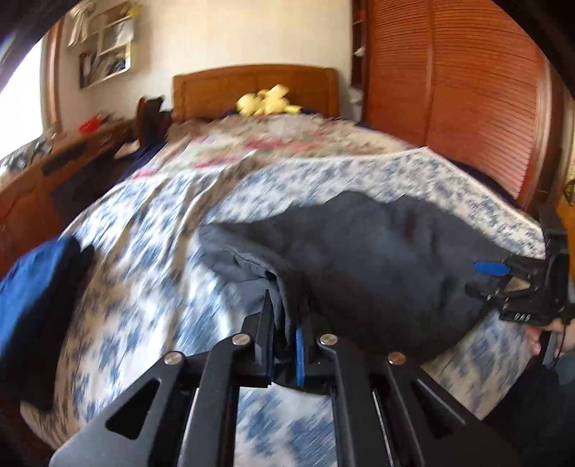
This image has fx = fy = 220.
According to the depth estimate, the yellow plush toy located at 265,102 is 144.6 cm from the camera.
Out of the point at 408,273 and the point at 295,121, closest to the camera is the point at 408,273.
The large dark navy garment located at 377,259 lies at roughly 28.1 cm from the camera.
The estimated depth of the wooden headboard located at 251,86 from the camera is 148.9 cm.
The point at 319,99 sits 164.7 cm from the camera.
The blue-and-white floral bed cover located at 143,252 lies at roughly 34.5 cm from the camera.
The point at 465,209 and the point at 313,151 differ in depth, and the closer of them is the point at 465,209.
